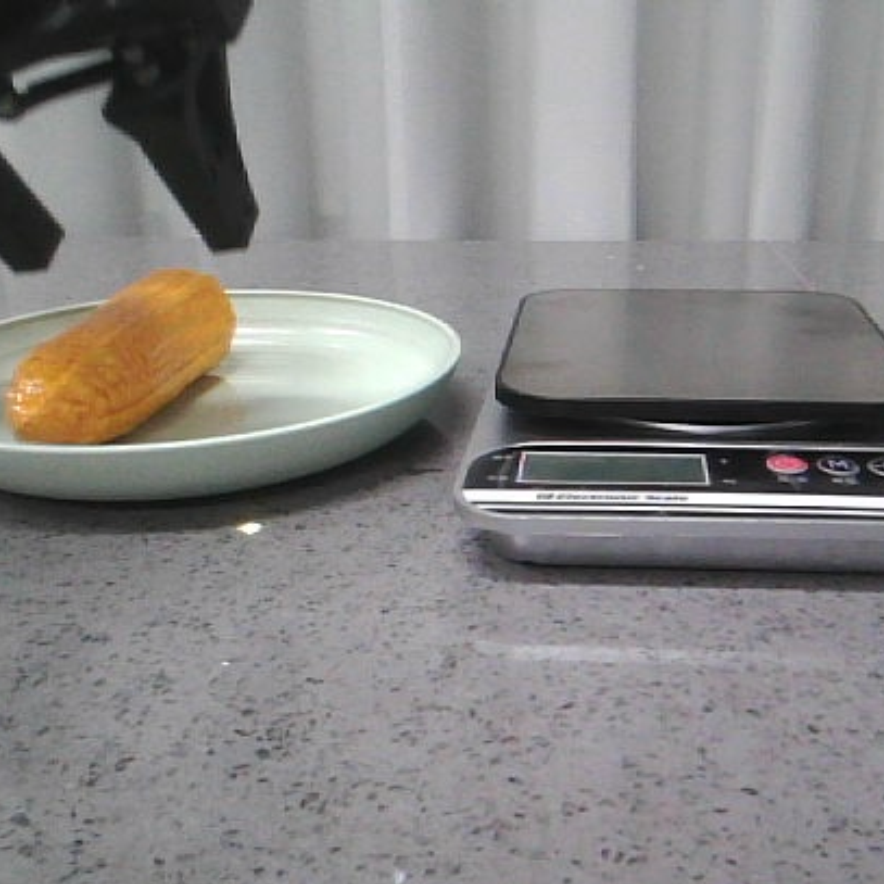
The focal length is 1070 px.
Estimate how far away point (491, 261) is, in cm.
84.3
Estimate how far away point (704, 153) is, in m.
0.811
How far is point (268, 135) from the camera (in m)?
0.760
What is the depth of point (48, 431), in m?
0.339
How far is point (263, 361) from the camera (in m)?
0.470
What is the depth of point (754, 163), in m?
0.750
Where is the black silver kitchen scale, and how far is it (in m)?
(683, 415), 0.323 m
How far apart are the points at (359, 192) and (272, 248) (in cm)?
8.5
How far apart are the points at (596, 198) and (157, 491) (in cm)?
50.9
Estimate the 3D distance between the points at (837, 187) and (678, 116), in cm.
13.1
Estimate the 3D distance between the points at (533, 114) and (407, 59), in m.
0.096
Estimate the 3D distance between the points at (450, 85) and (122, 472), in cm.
53.4
